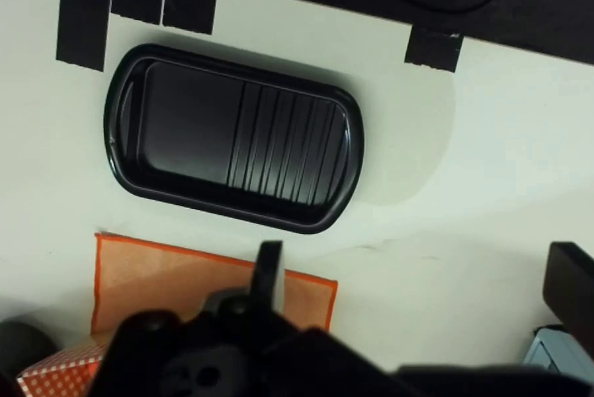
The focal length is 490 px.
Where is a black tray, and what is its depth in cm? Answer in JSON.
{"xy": [233, 136], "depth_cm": 49.9}
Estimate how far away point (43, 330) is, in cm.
59.3
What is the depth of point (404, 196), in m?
0.509
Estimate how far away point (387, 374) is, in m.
0.086
